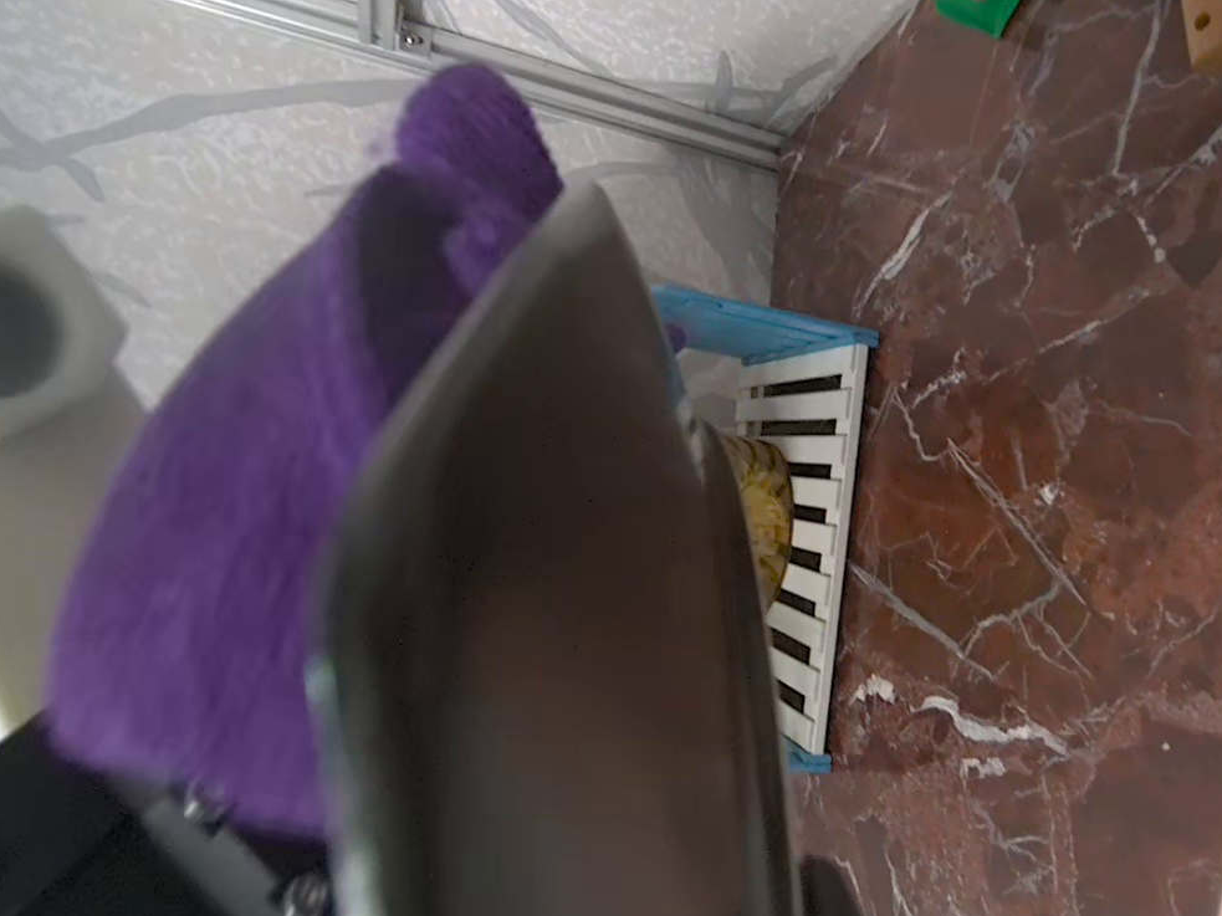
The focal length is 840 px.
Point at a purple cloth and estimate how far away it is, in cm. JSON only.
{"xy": [182, 632], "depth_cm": 7.3}
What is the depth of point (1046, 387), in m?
0.443
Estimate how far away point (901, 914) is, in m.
0.495
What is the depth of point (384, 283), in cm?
8.2
